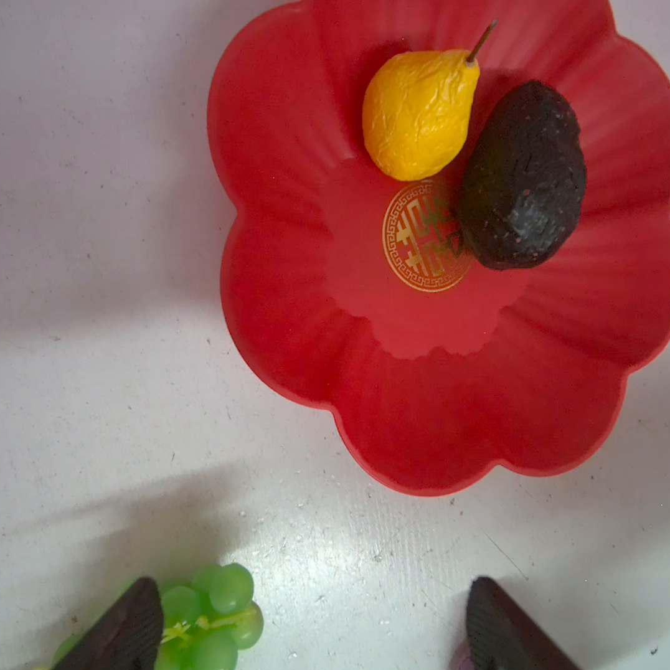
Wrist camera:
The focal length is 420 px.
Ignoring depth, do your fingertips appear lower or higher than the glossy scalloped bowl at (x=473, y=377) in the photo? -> Lower.
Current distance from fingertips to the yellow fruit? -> 0.193 m.
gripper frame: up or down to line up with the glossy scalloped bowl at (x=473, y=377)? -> Down.
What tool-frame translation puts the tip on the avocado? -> Right: 0.101 m, up: 0.070 m, forward: 0.146 m.
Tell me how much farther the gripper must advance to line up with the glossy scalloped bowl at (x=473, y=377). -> 0.155 m.
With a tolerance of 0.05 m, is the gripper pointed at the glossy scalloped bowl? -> No.
